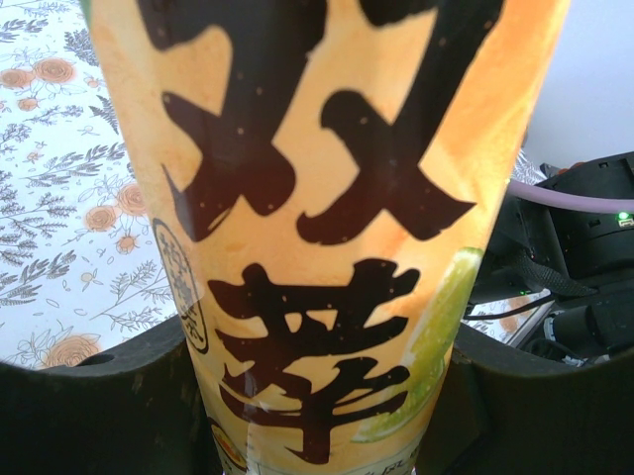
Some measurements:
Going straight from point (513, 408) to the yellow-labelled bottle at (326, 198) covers 1.8 in.
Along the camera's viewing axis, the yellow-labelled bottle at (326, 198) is 2.1 in out.
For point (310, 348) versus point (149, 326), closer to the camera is point (310, 348).
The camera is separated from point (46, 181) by 15.5 in.
